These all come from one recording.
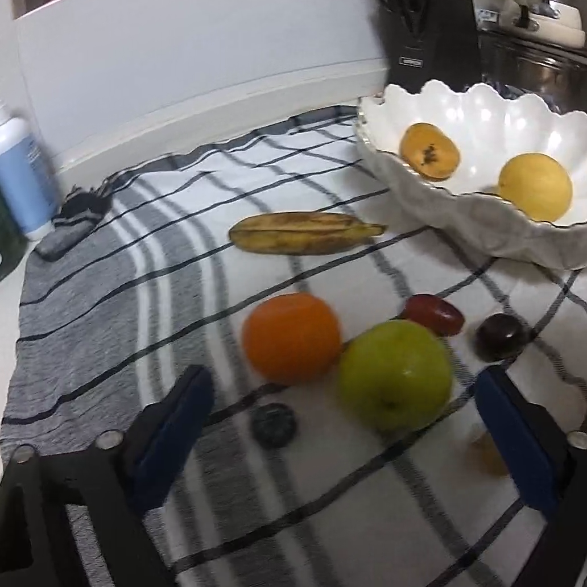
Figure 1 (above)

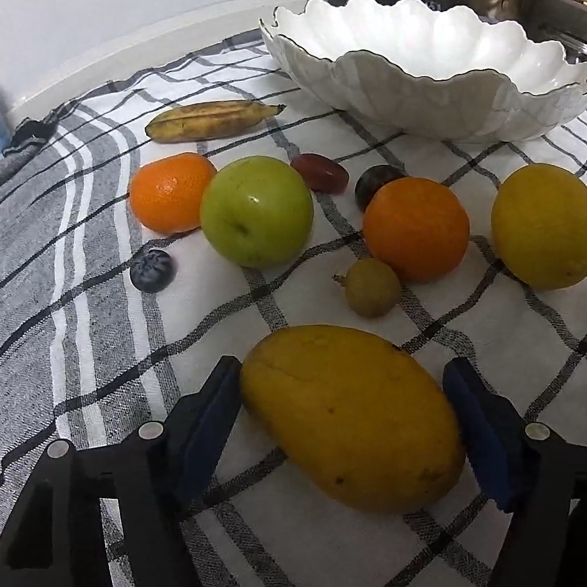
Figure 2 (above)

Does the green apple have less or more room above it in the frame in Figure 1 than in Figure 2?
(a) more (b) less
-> a
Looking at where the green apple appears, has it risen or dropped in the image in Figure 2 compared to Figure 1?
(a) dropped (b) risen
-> b
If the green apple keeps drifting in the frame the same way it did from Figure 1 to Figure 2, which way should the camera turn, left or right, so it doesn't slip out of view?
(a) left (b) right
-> a
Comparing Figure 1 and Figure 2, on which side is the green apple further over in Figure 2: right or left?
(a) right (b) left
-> b
